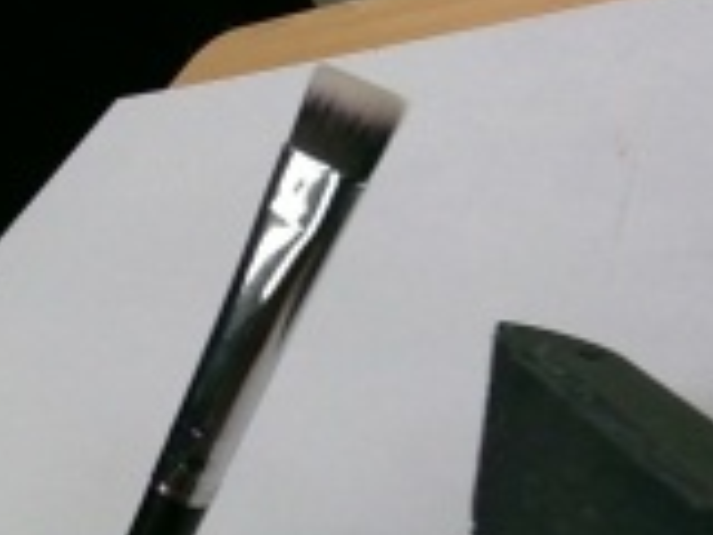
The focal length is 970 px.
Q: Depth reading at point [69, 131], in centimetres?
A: 152.2 cm
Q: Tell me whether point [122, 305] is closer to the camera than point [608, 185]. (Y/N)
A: N
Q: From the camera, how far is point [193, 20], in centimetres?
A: 163.9 cm
